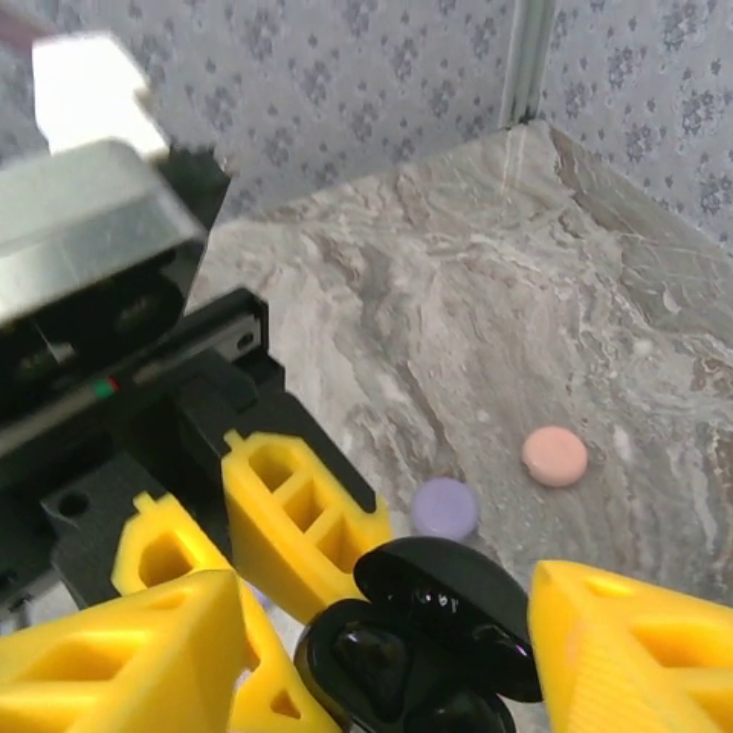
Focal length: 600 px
Is the lavender case at <445, 504> over to the right of my hand? Answer: Yes.
Which way, left or right, should the pink case at <555, 454> be dragged across the image to reach the lavender case at <445, 504>? Answer: left
Does a forward translation of 50 cm leave the gripper's fingertips short of the point level with the pink case at <555, 454>? Answer: No.
